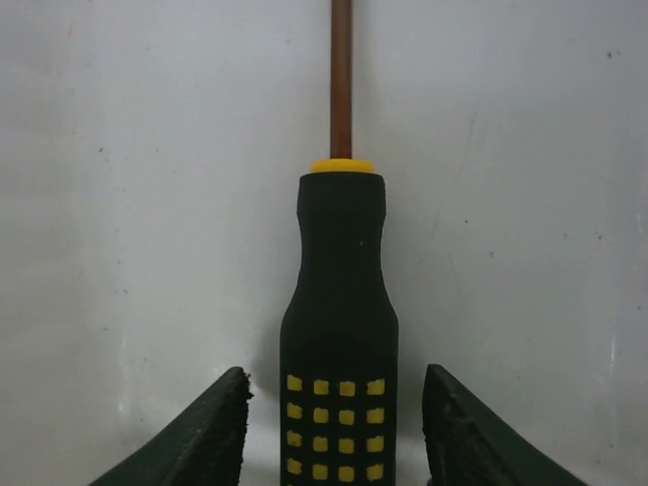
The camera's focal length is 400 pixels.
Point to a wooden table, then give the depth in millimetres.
The camera can't see the wooden table from here.
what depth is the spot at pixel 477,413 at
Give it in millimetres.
I'd estimate 68 millimeters.
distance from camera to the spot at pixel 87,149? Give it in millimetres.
Estimated at 102 millimeters.
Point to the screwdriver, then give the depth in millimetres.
339,284, 80 millimeters
